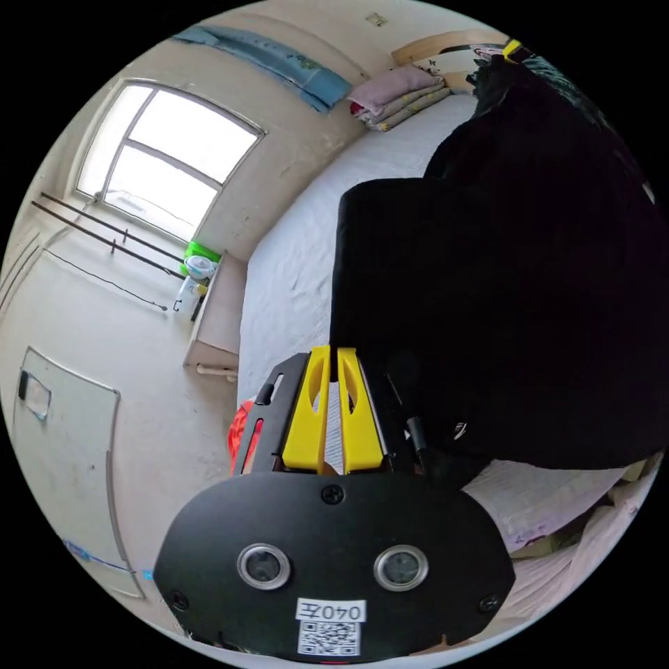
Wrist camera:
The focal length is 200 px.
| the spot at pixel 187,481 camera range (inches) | 34.3 |
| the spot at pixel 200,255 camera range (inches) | 61.8 |
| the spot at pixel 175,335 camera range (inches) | 49.5 |
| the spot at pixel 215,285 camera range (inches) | 56.8 |
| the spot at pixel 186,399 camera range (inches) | 44.7 |
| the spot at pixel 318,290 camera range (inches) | 27.6 |
